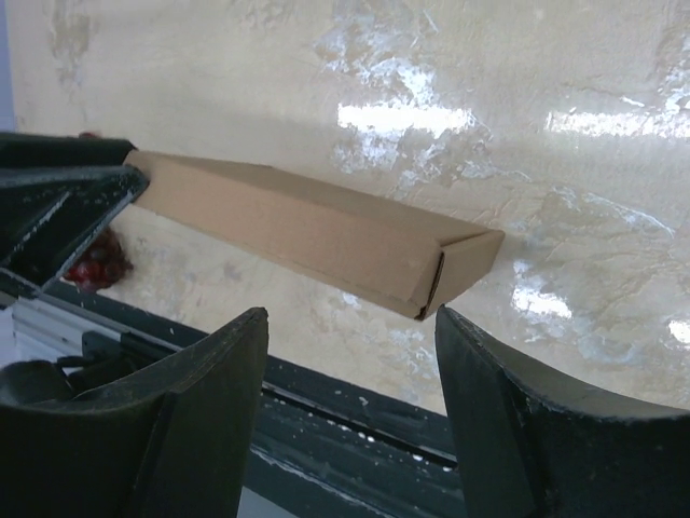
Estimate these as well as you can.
3D distance between point (534, 185) and point (132, 62) ... 41.1 cm
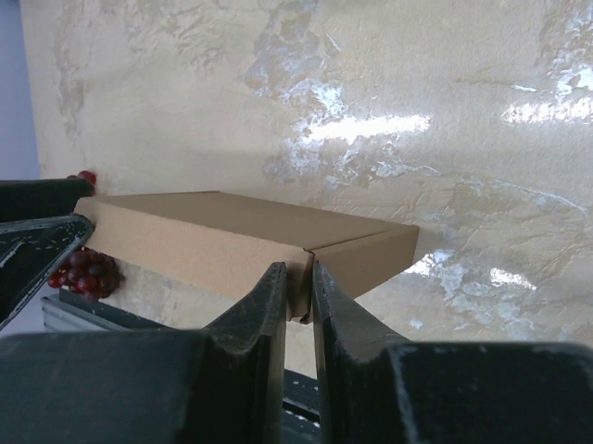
3D distance between point (173, 311) and point (346, 181) ... 27.8 cm
